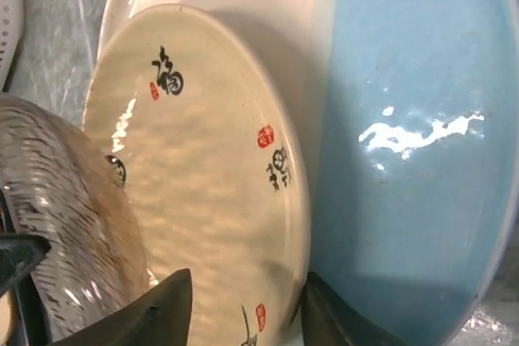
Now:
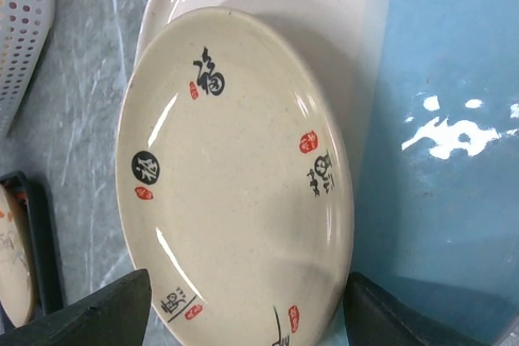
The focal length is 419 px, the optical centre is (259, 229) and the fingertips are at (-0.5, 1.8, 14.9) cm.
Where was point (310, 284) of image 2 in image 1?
[273, 281]
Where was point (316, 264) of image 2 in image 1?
[279, 261]
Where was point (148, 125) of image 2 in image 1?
[111, 128]
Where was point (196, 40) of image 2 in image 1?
[152, 39]
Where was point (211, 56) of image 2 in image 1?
[168, 55]
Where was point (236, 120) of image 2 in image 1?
[196, 119]
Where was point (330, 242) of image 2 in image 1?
[290, 238]
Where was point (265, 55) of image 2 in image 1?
[219, 51]
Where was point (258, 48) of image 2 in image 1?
[211, 44]
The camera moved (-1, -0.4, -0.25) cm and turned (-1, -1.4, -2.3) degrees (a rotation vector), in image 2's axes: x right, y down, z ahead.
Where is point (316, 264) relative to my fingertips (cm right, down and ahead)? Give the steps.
Match in image 1: (279, 261)
Lens distortion: small
Without the rotation = (279, 261) rotated by (1, 1.4, 2.3) degrees = (288, 255)
Disparity in x = 288 − 316 = -28 px
Pixels from centre = 288 − 259 = 29 px
Depth = (focal length × move right − pixels from centre × move ahead) ÷ disparity = (419 × (-1) − 29 × (-0.25)) ÷ (-28) = (-419 − (-7.25)) ÷ (-28) = -411.75 ÷ (-28) = 14.7 cm
Right of the camera = (x − centre x) × depth ÷ focal length = (316 − 259) × 14.7 ÷ 419 = 2.0 cm
Down from the camera = (y − centre y) × depth ÷ focal length = (264 − 229) × 14.7 ÷ 419 = 1.2 cm
From the fingertips = (right, down, depth) − fingertips = (2.0, 1.2, 14.7) − (-0.5, 1.8, 14.9) = (2.5, -0.6, -0.2) cm
Would the fingertips close on that exact spot? maybe
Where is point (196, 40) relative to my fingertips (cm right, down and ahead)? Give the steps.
Match in image 1: (152, 39)
Lens distortion: small
Without the rotation = (152, 39) rotated by (1, 1.4, 2.3) degrees = (170, 27)
Disparity in x = 170 − 196 = -26 px
Pixels from centre = 170 − 259 = -89 px
Depth = (focal length × move right − pixels from centre × move ahead) ÷ disparity = (419 × (-1) − (-89) × (-0.25)) ÷ (-26) = (-419 − 22.25) ÷ (-26) = -441.25 ÷ (-26) = 17.0 cm
Right of the camera = (x − centre x) × depth ÷ focal length = (196 − 259) × 17.0 ÷ 419 = -2.6 cm
Down from the camera = (y − centre y) × depth ÷ focal length = (40 − 229) × 17.0 ÷ 419 = -7.7 cm
From the fingertips = (right, down, depth) − fingertips = (-2.6, -7.7, 17.0) − (-0.5, 1.8, 14.9) = (-2.1, -9.5, 2.1) cm
Would the fingertips close on that exact spot? no
